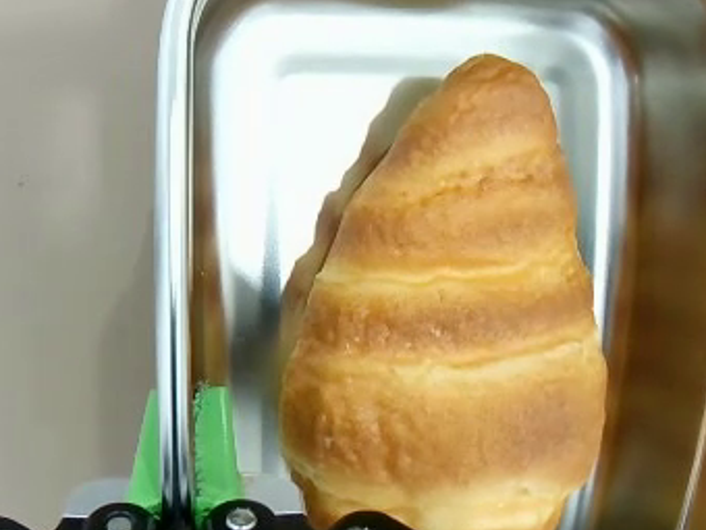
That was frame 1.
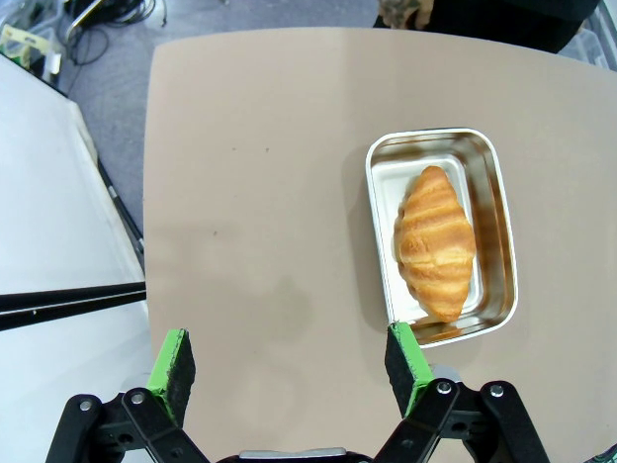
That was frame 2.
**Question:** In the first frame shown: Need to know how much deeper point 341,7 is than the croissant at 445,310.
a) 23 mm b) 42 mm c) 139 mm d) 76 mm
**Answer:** a

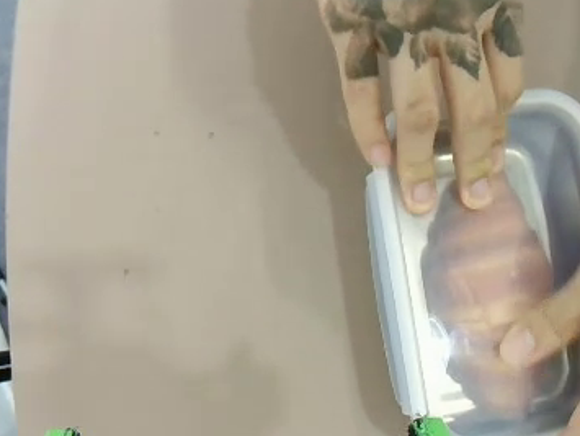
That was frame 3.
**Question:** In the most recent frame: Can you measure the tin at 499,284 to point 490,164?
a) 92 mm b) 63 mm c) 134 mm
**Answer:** b

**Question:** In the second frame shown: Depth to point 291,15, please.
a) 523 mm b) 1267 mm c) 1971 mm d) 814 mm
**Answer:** b

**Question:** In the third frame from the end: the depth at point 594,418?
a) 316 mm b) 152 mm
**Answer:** b

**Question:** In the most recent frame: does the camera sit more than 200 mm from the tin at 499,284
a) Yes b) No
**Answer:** a

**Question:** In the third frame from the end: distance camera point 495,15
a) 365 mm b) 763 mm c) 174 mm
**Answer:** c

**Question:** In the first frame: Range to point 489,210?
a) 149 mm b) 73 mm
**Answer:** a

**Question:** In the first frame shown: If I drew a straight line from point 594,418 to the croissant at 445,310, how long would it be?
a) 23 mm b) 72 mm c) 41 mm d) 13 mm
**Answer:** c

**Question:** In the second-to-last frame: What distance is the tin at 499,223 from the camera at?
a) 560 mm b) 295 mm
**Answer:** b

